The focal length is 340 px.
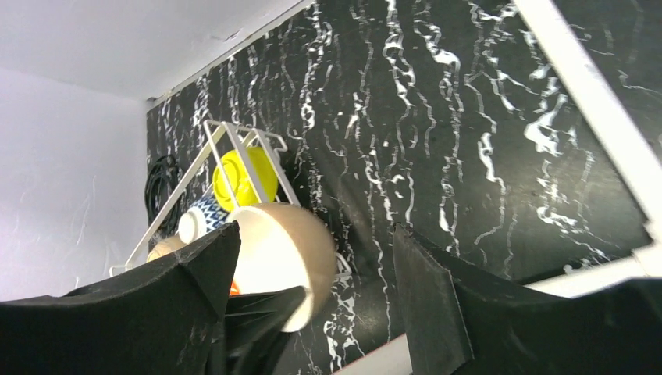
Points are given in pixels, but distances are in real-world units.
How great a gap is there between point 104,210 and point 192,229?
1.407 ft

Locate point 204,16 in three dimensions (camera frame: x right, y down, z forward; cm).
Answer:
(-22.2, -30.7, 58.9)

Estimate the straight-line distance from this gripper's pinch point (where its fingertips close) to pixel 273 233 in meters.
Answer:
0.170

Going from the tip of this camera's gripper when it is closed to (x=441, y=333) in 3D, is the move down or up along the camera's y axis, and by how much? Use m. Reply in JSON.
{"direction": "down", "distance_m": 0.019}

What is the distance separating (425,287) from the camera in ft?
0.325

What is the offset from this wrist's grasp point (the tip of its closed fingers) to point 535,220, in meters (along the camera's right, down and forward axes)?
(0.206, 0.011, 0.178)

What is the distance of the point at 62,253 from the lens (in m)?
0.732

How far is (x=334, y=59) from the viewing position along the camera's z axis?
1.633 feet

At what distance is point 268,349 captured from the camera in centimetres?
28.3

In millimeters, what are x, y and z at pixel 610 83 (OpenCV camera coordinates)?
(246, -95, 295)

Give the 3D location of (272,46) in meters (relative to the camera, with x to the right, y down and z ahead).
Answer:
(-0.104, -0.253, 0.590)

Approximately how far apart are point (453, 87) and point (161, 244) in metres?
0.537

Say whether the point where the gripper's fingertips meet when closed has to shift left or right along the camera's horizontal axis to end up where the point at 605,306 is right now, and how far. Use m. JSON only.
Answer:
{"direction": "right", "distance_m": 0.040}

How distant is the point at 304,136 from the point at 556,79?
0.330m

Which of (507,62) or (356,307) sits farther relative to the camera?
(356,307)

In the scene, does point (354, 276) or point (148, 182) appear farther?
point (148, 182)

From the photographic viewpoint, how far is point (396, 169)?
1.392ft

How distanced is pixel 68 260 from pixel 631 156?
0.962 metres

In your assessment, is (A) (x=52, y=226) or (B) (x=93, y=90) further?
(B) (x=93, y=90)

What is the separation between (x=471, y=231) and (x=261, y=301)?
228mm

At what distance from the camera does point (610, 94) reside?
0.911 feet

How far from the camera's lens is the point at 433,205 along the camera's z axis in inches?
15.42

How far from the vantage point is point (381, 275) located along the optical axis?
1.410 ft

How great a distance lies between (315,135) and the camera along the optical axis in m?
0.513

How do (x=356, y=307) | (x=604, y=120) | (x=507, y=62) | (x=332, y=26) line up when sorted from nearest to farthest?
(x=604, y=120) < (x=507, y=62) < (x=356, y=307) < (x=332, y=26)

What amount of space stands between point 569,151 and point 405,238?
0.274 metres

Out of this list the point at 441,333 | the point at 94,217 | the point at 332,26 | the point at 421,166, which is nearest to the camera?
the point at 441,333
